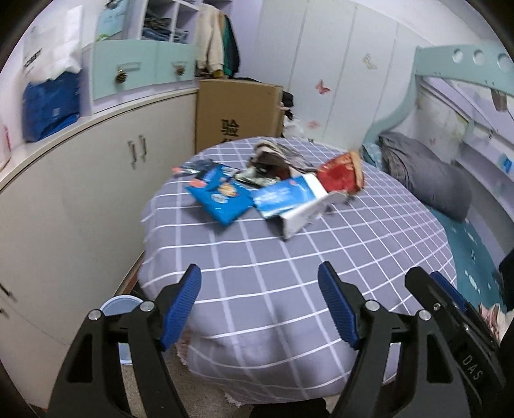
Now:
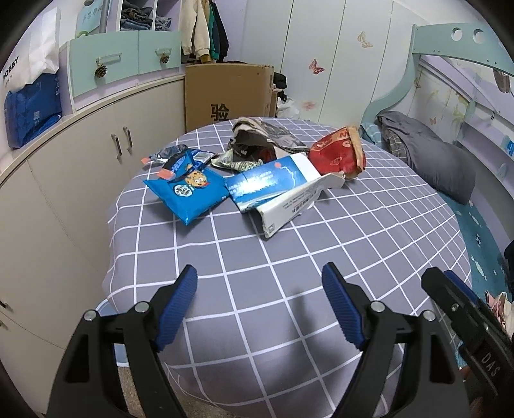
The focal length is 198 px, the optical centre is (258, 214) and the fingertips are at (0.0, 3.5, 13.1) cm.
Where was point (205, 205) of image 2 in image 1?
[237, 211]
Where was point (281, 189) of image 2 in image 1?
[296, 202]
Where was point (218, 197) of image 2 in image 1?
[245, 206]
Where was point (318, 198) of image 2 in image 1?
[325, 211]
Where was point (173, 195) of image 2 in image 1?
[212, 201]
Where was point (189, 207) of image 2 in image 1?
[225, 212]
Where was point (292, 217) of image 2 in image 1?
[304, 225]
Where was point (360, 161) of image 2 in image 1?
[359, 182]
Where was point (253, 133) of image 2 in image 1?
[273, 155]
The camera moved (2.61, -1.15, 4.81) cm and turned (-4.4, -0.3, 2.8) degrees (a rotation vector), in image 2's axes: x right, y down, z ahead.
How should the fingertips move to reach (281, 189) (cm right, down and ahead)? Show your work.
In image 1: (296, 202)
Lens distortion: too large to triangulate
Depth ≈ 22.0 cm
Right of the camera = (x - centre x) * depth / focal length = (281 - 258) * 22.0 / 198 = 2.6 cm
Down from the camera = (y - centre y) * depth / focal length = (189 - 214) * 22.0 / 198 = -2.8 cm
From the fingertips = (right, down, depth) - fingertips = (2.6, -2.8, 22.0) - (0.0, 3.5, 13.1) = (2.6, -6.3, 8.9) cm
Between the fingers? no
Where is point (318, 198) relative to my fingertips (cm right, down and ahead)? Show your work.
In image 1: (325, 211)
Lens distortion: small
With the camera's turn undone = (325, 211) rotated by (4.4, 0.3, -2.8) degrees = (326, 192)
Shift in x = 326 - 318 = 8 px, too small to triangulate
Depth ≈ 23.5 cm
Right of the camera ≈ 7.4 cm
Down from the camera ≈ -2.0 cm
From the fingertips = (right, down, depth) - fingertips = (7.4, -2.0, 23.5) - (0.0, 3.5, 13.1) = (7.4, -5.5, 10.4) cm
Between the fingers? no
